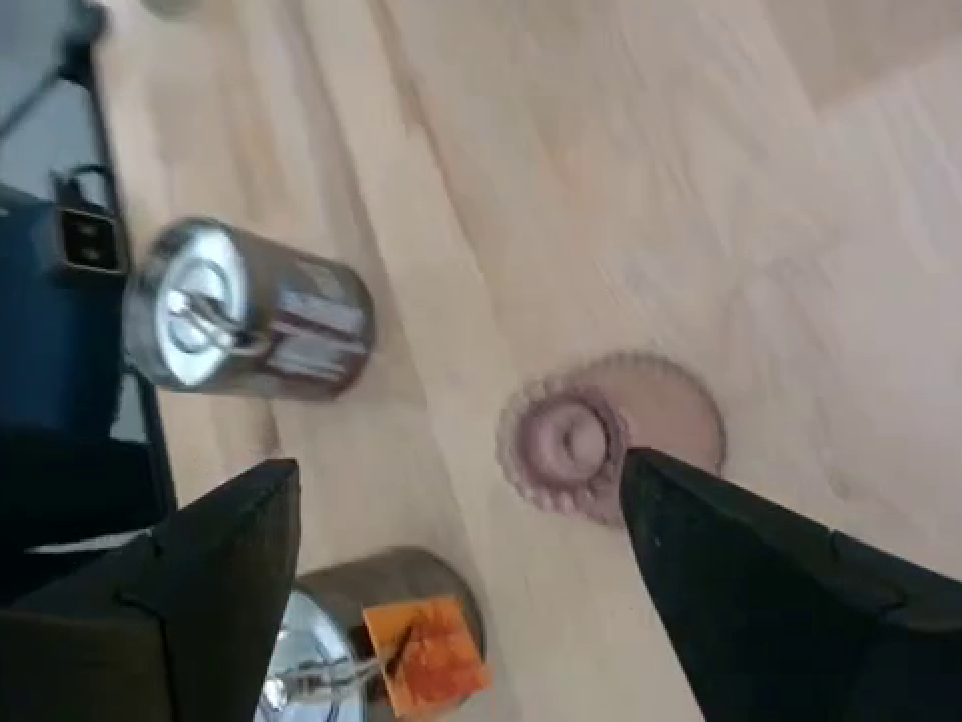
gripper line to the orange label, vertical (wrist cam): 12.1 cm down.
the orange label distance along gripper axis: 7.8 cm.
